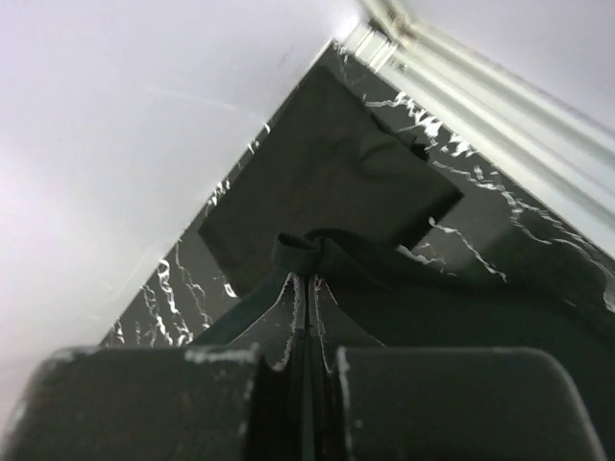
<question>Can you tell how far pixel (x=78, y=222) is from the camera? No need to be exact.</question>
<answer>I'd say 43 cm.</answer>
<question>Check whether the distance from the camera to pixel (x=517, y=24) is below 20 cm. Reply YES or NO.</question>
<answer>NO</answer>
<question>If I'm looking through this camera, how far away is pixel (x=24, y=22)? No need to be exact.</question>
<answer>29 cm, roughly.</answer>
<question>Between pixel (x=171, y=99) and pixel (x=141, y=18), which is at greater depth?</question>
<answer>Probably pixel (x=171, y=99).</answer>
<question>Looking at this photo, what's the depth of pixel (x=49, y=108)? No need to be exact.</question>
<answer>34 cm or so.</answer>
